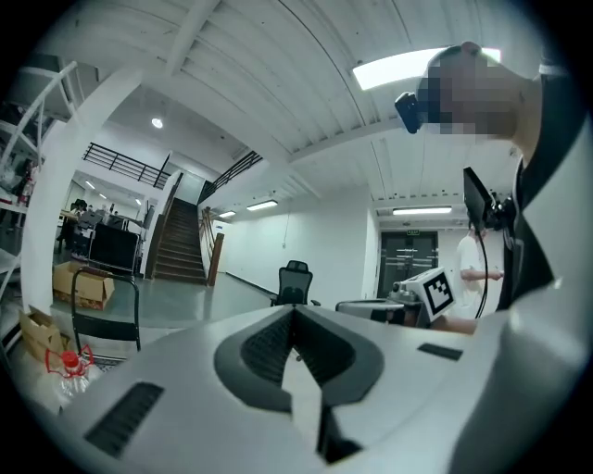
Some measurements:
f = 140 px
Question: I'd like the distance from the camera to point 297,361. Use centimetres.
Answer: Point 297,361 sits about 132 centimeters away.

Question: What depth does the camera see point 351,223 at, in centimetres?
Answer: 253 centimeters, roughly.

Question: For this image, determine the depth of point 362,291. Use centimetres.
Answer: Its depth is about 221 centimeters.

Question: Point 179,271: less than 390 centimeters from camera? Return a boolean.
Answer: true

Question: Estimate the camera's range to point 319,132. Use centimetres.
Answer: I'd say 162 centimeters.

Question: Give me the depth of point 225,294. Use centimetres.
Answer: Roughly 261 centimeters from the viewpoint.

Question: distance camera point 339,277
Use centimetres.
Answer: Around 243 centimeters.

